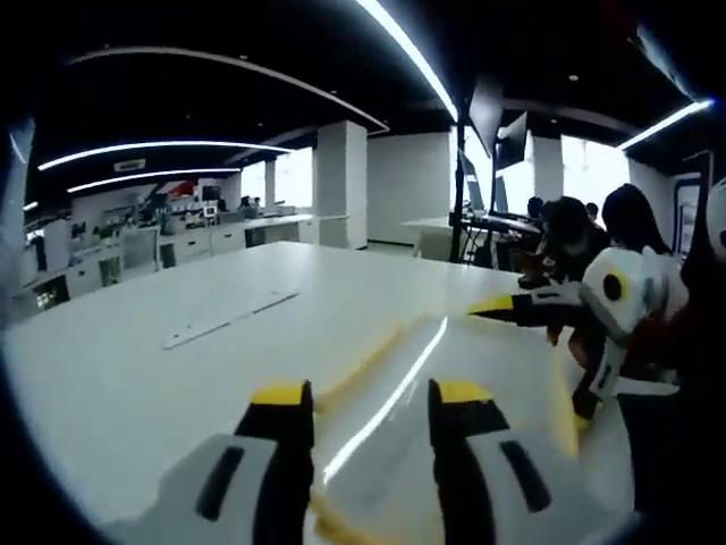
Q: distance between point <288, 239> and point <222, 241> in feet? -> approx. 3.5 ft
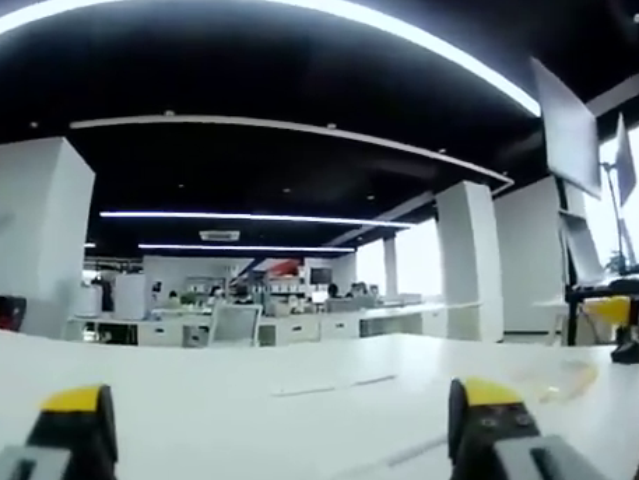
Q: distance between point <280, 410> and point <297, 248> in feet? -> approx. 17.5 ft
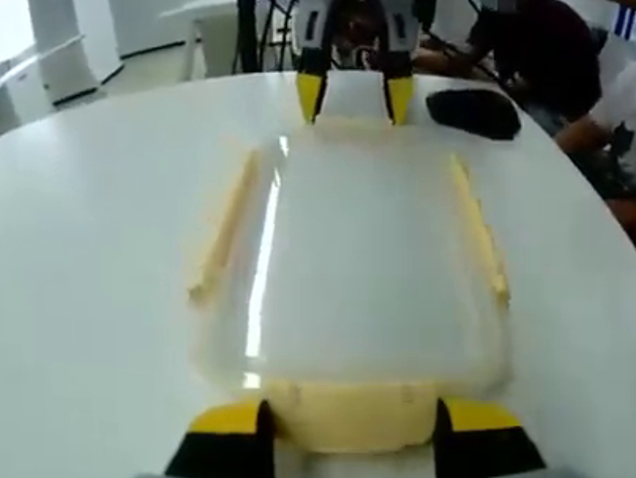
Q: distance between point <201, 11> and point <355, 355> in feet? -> approx. 6.3 ft
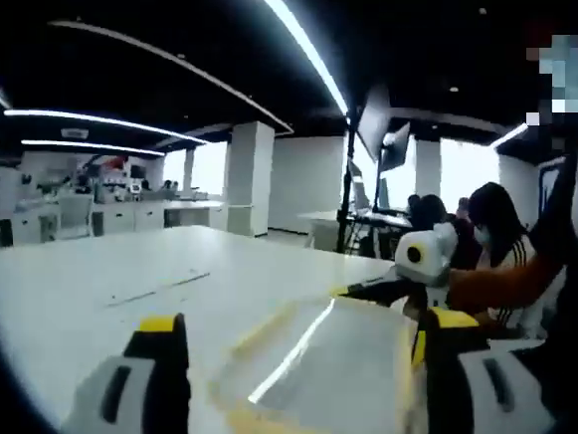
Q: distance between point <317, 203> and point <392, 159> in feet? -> approx. 11.3 ft
